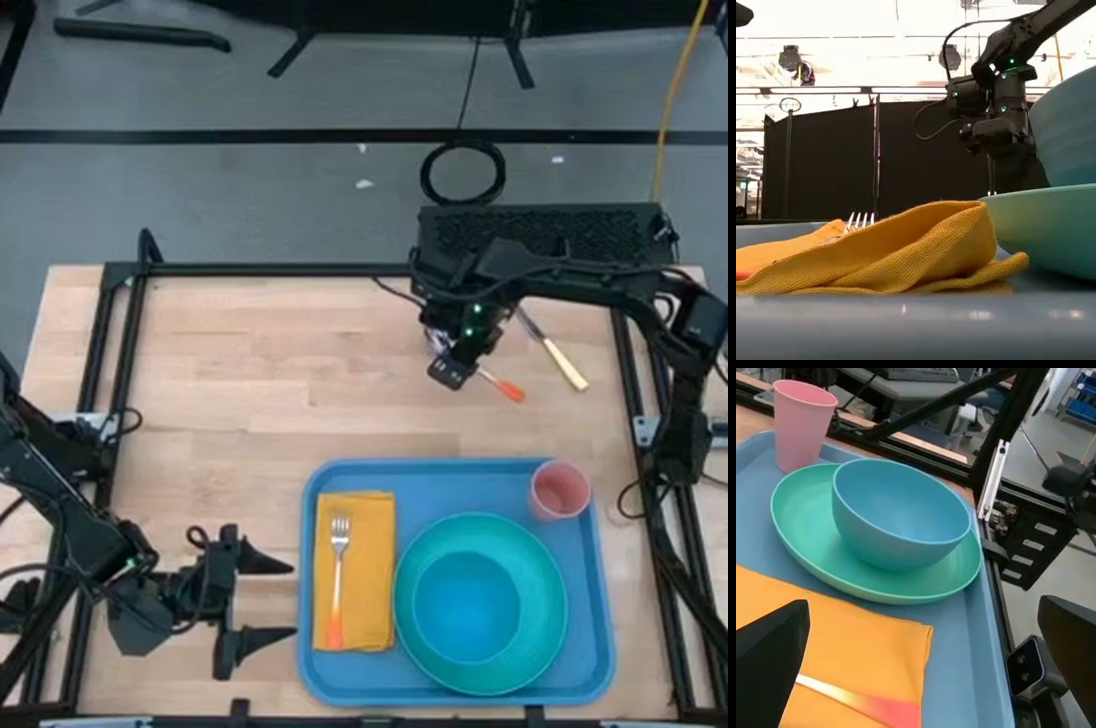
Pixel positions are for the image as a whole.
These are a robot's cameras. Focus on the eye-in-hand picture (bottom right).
[INFO] the napkin at pixel (819, 629) forward separation from the jaw tips along the gripper's pointing direction: 14 centimetres
[INFO] the napkin at pixel (819, 629) sideways correction: 7 centimetres to the left
